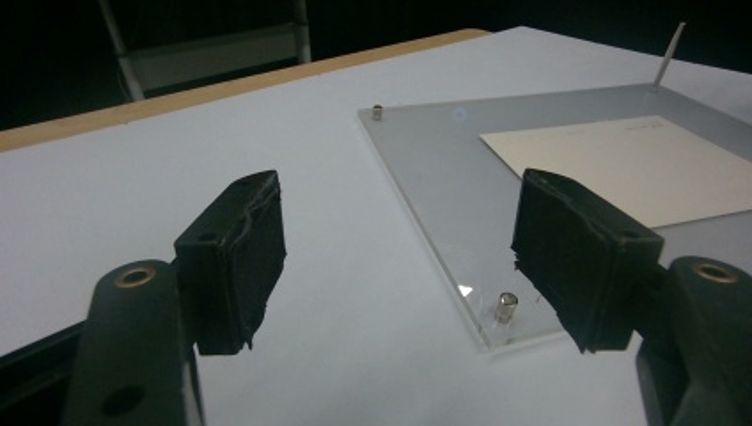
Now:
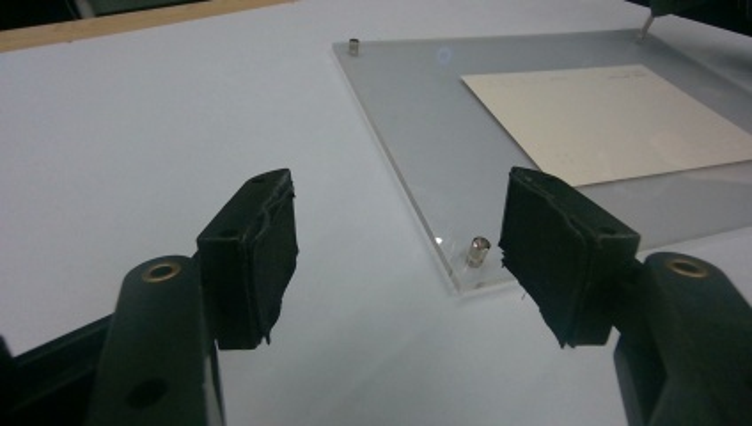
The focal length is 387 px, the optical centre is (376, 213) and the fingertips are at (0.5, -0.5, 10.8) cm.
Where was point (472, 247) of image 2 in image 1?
[500, 302]
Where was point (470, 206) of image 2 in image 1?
[495, 262]
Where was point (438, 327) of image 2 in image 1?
[471, 385]
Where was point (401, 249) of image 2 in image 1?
[429, 305]
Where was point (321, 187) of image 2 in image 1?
[345, 243]
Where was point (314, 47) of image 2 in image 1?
[341, 114]
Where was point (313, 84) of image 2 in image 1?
[340, 149]
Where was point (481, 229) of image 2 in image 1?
[508, 285]
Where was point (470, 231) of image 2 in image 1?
[498, 287]
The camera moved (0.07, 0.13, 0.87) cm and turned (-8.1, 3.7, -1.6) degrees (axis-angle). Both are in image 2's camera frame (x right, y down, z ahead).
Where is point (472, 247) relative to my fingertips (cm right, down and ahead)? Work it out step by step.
Same point in image 1: (500, 302)
Lens distortion: small
Corrected for the turn = (500, 302) rotated by (8.1, -3.7, 1.6) degrees = (469, 248)
Parallax in x = 469 - 472 = -3 px, too small to triangulate
Depth ≈ 17.3 cm
Right of the camera = (x - centre x) * depth / focal length = (472 - 376) * 17.3 / 387 = 4.3 cm
Down from the camera = (y - centre y) * depth / focal length = (247 - 213) * 17.3 / 387 = 1.5 cm
Offset = (right, down, depth) - fingertips = (4.3, 1.5, 17.3) - (0.5, -0.5, 10.8) = (3.8, 2.0, 6.5) cm
If I closed now, would that point be between the fingertips? no
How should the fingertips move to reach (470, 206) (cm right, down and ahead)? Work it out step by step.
Same point in image 1: (495, 262)
Lens distortion: small
Corrected for the turn = (495, 262) rotated by (8.1, -3.7, 1.6) degrees = (467, 210)
Parallax in y = 210 - 206 = 4 px, too small to triangulate
Depth ≈ 20.2 cm
Right of the camera = (x - centre x) * depth / focal length = (470 - 376) * 20.2 / 387 = 4.9 cm
Down from the camera = (y - centre y) * depth / focal length = (206 - 213) * 20.2 / 387 = -0.4 cm
Offset = (right, down, depth) - fingertips = (4.9, -0.4, 20.2) - (0.5, -0.5, 10.8) = (4.4, 0.1, 9.4) cm
If I closed now, would that point be between the fingertips? no
